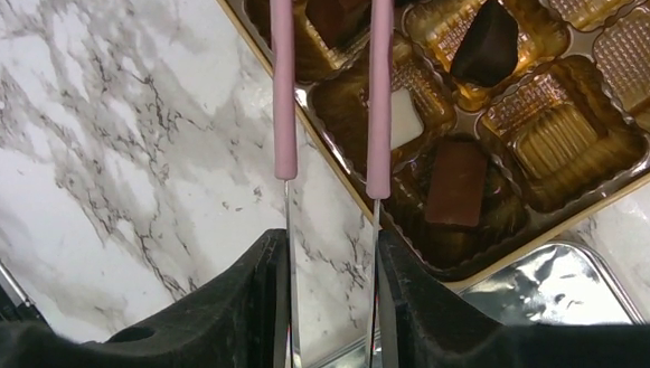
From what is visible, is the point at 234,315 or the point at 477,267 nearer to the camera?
the point at 234,315

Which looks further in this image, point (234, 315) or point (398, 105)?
point (398, 105)

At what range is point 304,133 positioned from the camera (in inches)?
9.38

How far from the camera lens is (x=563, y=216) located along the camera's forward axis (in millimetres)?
160

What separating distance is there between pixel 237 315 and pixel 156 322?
13 millimetres

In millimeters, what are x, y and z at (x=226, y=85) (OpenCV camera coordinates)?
(-49, -50, 247)

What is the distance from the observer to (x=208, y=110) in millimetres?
252

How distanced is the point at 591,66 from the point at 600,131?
2.7 centimetres

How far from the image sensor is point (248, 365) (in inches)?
3.36

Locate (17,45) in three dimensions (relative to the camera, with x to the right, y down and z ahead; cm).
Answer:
(-17.4, -7.9, 28.2)

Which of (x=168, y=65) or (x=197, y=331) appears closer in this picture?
(x=197, y=331)

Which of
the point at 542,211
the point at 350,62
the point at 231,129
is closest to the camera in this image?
the point at 542,211

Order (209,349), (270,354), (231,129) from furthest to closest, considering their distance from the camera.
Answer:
1. (231,129)
2. (270,354)
3. (209,349)

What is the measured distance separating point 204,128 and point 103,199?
7.8 cm

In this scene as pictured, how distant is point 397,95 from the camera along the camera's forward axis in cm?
18.1

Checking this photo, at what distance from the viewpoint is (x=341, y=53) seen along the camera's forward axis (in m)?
0.21

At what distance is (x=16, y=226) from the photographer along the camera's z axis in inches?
11.94

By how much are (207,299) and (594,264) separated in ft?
0.59

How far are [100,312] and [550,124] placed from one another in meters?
0.27

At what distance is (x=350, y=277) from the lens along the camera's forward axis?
9.56 inches

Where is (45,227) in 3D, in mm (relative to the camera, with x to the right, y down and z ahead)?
(-166, 26, 297)

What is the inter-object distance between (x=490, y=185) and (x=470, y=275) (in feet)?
0.13

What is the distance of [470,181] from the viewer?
18.7cm
